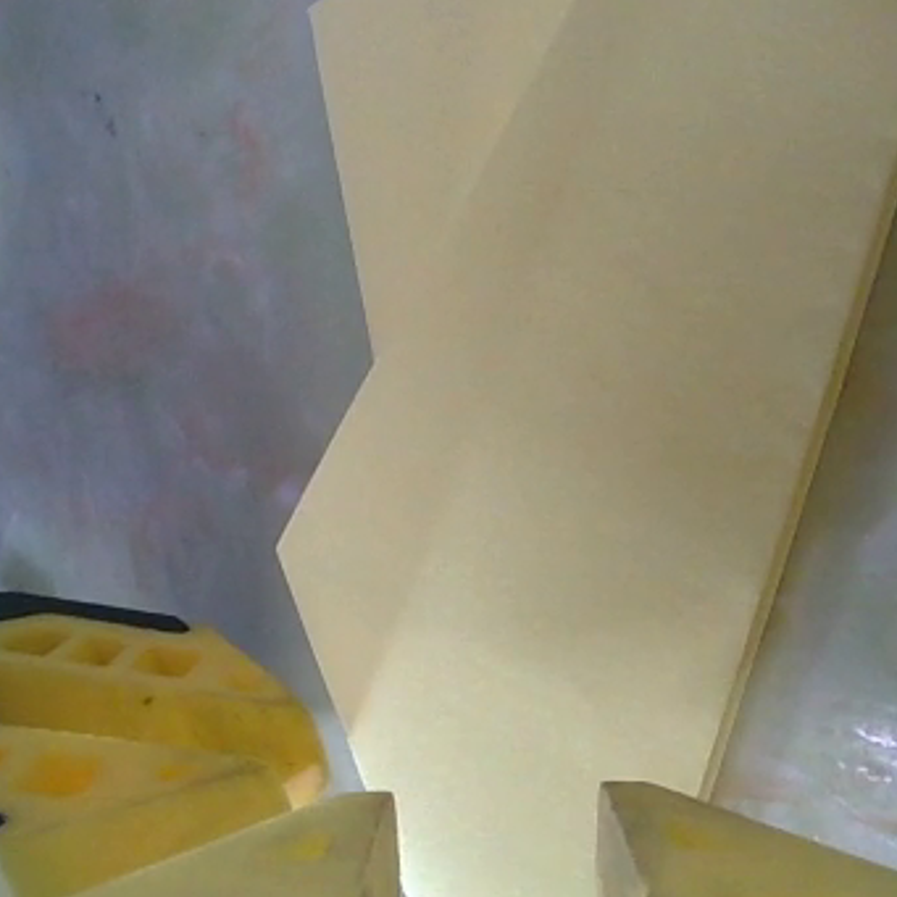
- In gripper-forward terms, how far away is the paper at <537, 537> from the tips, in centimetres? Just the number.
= 3.8
